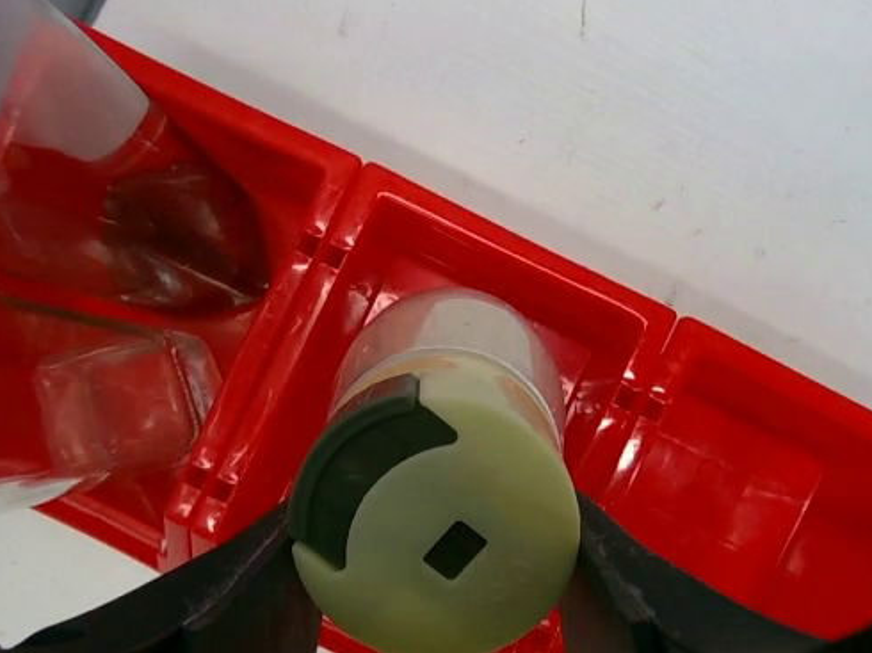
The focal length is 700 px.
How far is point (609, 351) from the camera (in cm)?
26.2
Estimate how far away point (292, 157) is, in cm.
23.5
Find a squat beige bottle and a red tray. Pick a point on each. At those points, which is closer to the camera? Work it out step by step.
Squat beige bottle: at (442, 499), depth: about 11.0 cm
Red tray: at (762, 499), depth: about 31.4 cm
Compare the depths: 11.0 < 31.4
Closer: squat beige bottle
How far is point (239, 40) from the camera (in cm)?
30.9
